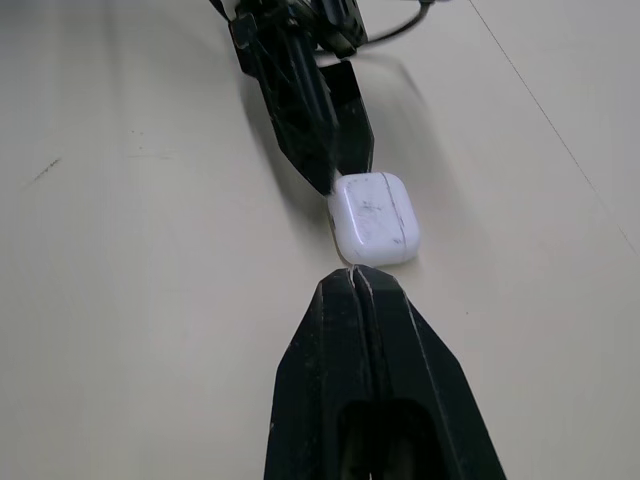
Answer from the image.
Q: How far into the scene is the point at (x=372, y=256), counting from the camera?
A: 19.7cm
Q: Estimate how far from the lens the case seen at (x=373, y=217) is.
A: 20.1cm
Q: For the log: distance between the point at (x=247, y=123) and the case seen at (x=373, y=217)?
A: 10.1cm
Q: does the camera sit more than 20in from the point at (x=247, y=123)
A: No
